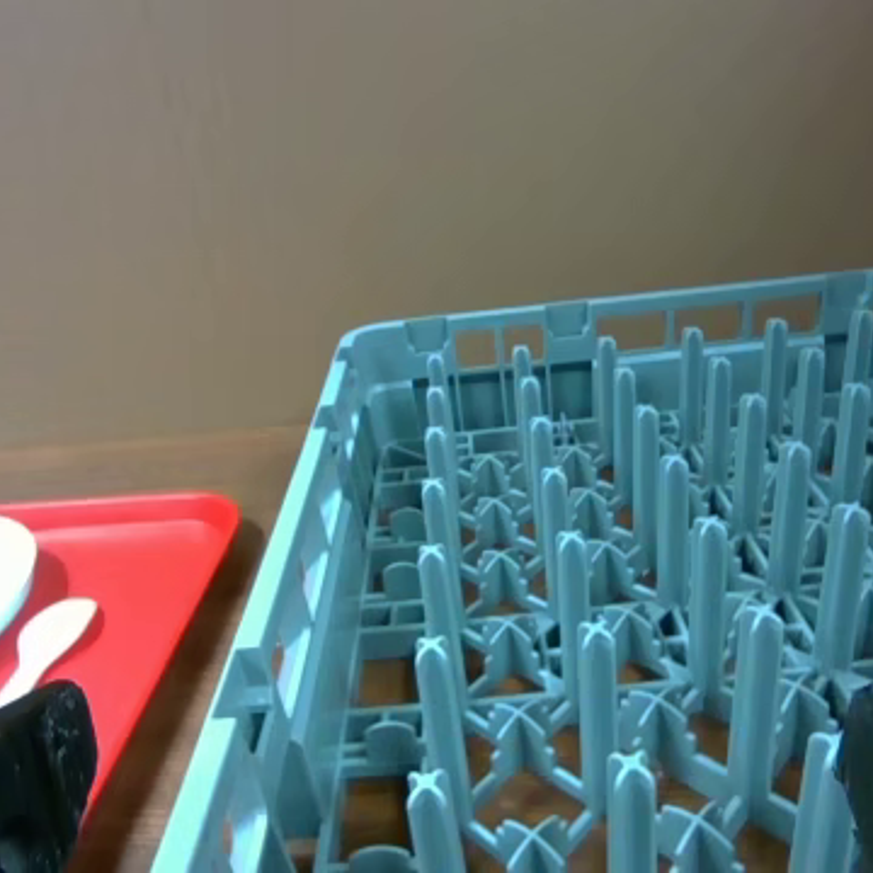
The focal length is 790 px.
[request] If the gripper moves 5.7 in forward, will its fingertips overshoot the red plastic tray near x=132, y=549?
1. No 2. Yes
[reply] 1. No
[request] Moving 20 in along the pointing direction, do the gripper's fingertips overshoot the spoon near x=52, y=631?
1. No 2. Yes
[reply] 2. Yes
[request] If a person nudged the spoon near x=52, y=631 into line with the gripper, toward which side of the image would they nudge it?
1. right 2. left
[reply] 1. right
[request] Lateral alignment with the red plastic tray near x=132, y=549: which direction should the gripper move?
1. left 2. right
[reply] 1. left
